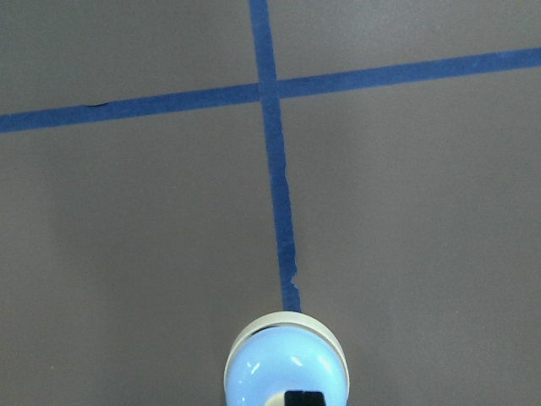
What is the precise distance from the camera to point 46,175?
0.217 m

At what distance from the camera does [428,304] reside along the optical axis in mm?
211

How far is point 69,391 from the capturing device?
219mm

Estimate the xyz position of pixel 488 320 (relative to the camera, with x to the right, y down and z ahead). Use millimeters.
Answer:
(117, 63, 209)

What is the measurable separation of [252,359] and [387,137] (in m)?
0.132

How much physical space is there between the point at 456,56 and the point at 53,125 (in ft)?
0.721

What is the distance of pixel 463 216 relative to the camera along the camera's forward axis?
208mm

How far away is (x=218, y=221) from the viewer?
214 mm

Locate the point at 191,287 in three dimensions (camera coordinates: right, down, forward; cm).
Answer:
(-4.3, 4.7, 21.5)

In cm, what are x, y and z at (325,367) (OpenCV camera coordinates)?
(2.6, 7.6, 18.1)

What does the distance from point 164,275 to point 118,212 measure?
0.043 meters

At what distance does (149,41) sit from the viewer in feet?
0.694

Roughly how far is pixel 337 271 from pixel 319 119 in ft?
0.272

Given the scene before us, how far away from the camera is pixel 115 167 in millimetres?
215

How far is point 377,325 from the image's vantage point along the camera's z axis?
8.35 inches

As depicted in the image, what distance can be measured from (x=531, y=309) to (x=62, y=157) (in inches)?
10.50

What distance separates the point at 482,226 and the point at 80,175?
0.719 ft

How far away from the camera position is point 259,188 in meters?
0.213
